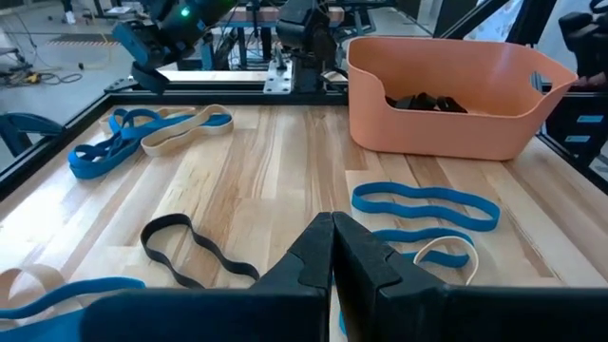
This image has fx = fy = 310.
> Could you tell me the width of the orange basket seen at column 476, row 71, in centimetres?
roughly 25.0 centimetres
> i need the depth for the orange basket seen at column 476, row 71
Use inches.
roughly 20.0 inches
